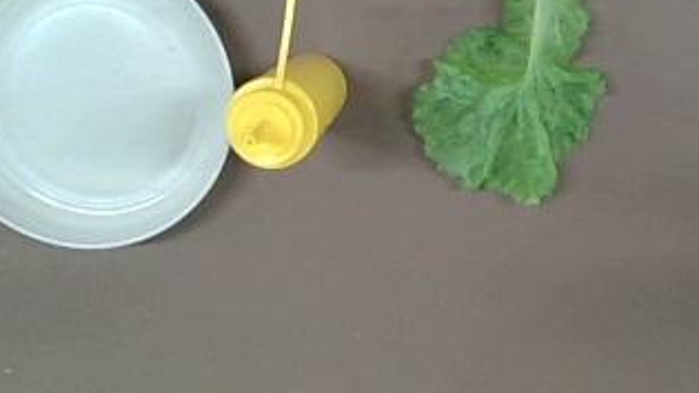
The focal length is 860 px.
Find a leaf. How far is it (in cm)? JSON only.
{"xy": [504, 107], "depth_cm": 55.5}
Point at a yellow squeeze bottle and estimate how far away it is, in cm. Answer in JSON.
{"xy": [282, 109], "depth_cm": 42.2}
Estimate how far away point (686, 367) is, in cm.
61.0
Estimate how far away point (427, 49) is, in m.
0.571
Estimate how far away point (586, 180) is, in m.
0.587
